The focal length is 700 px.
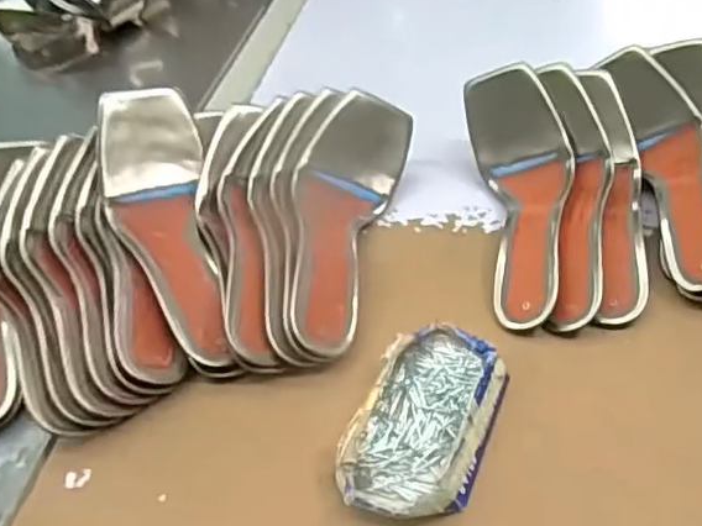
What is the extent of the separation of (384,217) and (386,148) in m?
0.059

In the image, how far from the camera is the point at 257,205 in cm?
55.1

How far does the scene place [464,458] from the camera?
0.393 meters

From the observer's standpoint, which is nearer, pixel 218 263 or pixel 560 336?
pixel 560 336

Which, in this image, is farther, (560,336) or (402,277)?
(402,277)

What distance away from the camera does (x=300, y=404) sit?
46.6cm

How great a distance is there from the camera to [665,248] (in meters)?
0.489

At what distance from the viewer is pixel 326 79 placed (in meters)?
0.971

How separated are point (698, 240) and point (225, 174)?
1.169 ft

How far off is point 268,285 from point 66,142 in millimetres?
208

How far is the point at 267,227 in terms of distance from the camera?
0.534m

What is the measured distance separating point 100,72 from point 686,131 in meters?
0.648

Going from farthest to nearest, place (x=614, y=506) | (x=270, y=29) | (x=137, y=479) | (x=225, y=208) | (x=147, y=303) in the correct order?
(x=270, y=29) → (x=225, y=208) → (x=147, y=303) → (x=137, y=479) → (x=614, y=506)

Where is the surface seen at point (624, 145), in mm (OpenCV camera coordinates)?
(226, -98, 559)

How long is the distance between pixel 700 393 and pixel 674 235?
13.0 cm

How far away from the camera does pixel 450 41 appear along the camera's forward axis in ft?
3.409

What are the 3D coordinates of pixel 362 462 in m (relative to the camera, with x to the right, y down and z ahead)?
(0.008, 0.120, 0.419)

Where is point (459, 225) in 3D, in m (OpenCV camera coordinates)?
(0.089, -0.030, 0.569)

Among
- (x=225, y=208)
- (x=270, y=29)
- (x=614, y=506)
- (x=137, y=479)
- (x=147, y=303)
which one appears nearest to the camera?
(x=614, y=506)

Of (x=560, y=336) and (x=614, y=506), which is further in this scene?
(x=560, y=336)

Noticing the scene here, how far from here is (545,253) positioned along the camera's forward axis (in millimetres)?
485

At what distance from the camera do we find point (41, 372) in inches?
18.69

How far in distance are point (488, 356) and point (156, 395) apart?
0.218m
